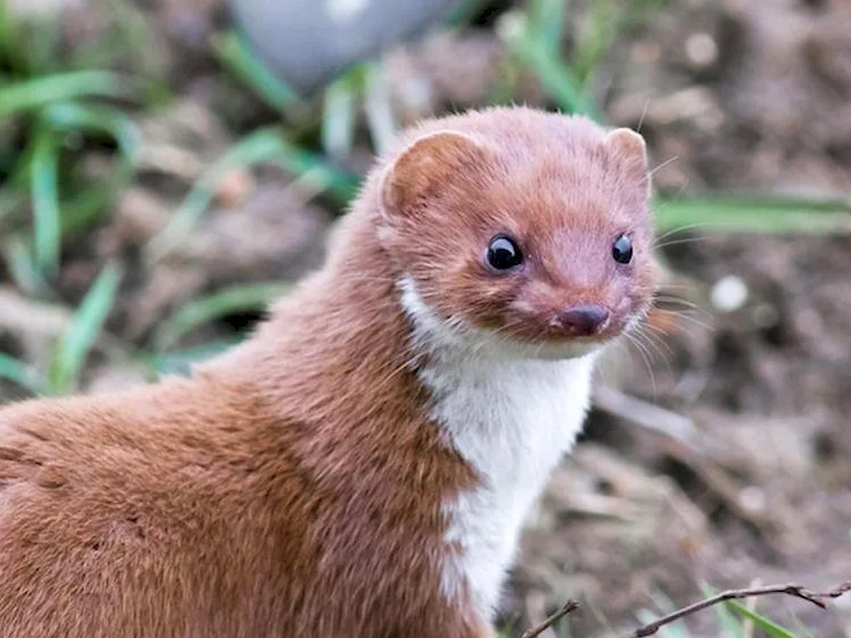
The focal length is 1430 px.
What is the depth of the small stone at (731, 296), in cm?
689.8
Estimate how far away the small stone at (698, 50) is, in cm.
762.9
